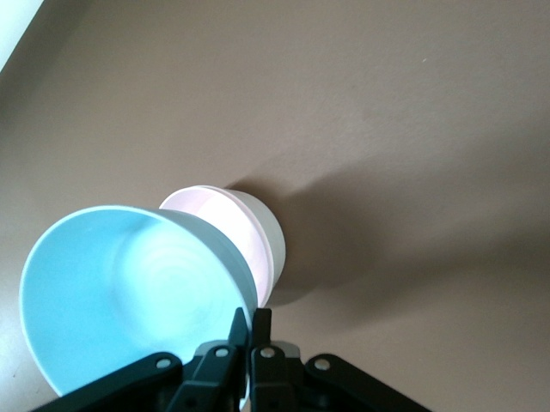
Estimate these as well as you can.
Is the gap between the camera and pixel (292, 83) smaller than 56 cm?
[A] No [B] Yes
[B]
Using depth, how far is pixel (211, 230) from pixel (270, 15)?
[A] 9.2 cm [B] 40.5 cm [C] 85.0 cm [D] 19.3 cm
[D]
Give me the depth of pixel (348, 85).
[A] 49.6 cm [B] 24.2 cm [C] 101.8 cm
[B]
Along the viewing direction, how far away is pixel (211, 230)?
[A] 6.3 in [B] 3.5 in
[A]
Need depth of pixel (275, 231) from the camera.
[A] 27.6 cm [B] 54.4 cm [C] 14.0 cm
[A]
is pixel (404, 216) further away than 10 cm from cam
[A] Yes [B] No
[A]
